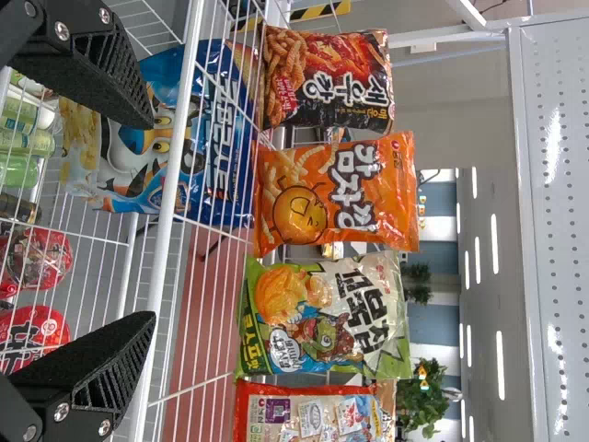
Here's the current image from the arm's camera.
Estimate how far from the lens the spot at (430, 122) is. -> 1771 mm
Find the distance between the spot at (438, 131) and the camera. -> 1813 mm
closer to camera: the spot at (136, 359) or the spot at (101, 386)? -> the spot at (101, 386)
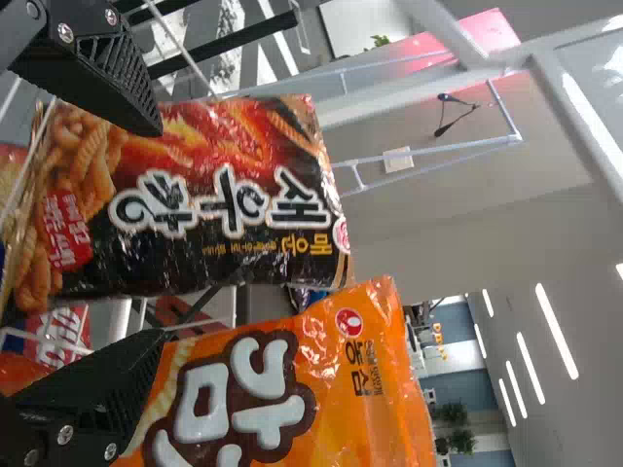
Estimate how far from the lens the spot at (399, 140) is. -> 1681 mm
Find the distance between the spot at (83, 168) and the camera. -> 231 mm
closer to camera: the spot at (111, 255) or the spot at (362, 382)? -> the spot at (362, 382)
